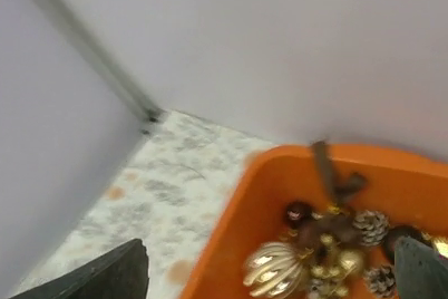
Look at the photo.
Q: Disregarding distance from the camera, which is smaller: the frosted pine cone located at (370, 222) or the gold shell ornament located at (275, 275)?
A: the frosted pine cone
Q: Horizontally in the photo, is the path from the gold shell ornament to the frosted pine cone to the right or to the left?
A: right
Q: Does the gold shell ornament need to move down or up in the image so that it reaches the frosted pine cone?
A: up
